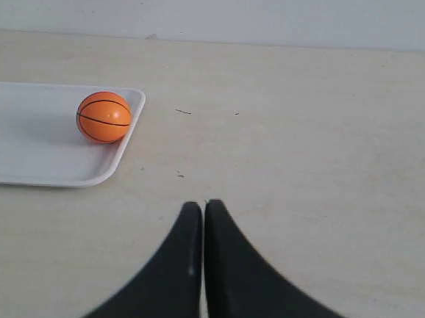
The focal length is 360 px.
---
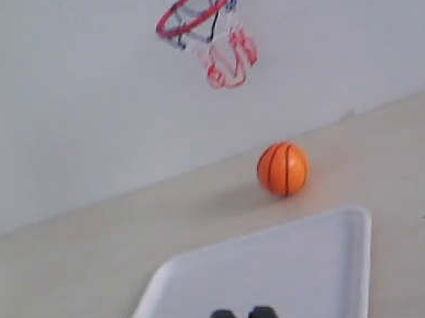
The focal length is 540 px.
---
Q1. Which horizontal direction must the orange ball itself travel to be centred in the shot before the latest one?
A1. Right.

